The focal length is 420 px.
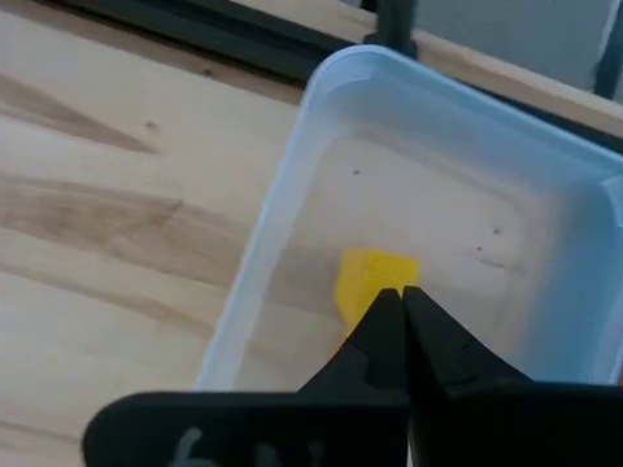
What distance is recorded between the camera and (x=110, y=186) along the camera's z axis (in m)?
0.190

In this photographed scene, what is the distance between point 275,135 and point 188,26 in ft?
0.185

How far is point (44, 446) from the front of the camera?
0.612 feet

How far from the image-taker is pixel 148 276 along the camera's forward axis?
0.190 m

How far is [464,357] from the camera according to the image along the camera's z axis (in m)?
0.066

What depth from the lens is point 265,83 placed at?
193 mm

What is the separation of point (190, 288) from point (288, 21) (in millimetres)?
122

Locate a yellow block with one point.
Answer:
(371, 278)

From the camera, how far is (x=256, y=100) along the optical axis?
193mm

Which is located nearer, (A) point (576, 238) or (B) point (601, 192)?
(B) point (601, 192)

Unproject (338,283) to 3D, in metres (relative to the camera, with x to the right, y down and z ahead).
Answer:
(0.013, 0.023, 0.191)

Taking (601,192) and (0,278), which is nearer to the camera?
(601,192)

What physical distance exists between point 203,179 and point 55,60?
0.263 ft

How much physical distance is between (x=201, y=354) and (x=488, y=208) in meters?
0.147

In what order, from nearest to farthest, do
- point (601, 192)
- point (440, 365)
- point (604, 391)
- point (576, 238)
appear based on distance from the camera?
point (604, 391) < point (440, 365) < point (601, 192) < point (576, 238)

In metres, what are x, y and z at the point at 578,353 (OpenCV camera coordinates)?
(0.106, 0.048, 0.156)

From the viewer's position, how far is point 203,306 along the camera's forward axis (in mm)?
190

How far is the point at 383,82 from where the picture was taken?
136 mm
